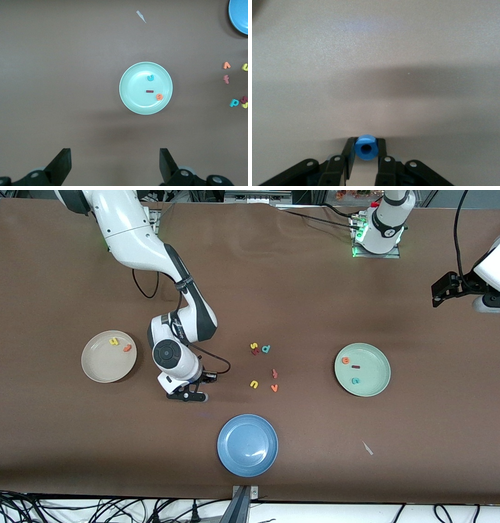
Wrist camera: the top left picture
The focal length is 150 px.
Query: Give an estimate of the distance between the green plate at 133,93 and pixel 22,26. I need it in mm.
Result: 498 millimetres
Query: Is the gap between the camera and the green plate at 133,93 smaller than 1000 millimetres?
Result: yes
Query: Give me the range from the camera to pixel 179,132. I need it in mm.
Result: 596 millimetres
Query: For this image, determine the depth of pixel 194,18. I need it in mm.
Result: 544 millimetres
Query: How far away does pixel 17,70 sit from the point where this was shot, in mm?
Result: 592 millimetres
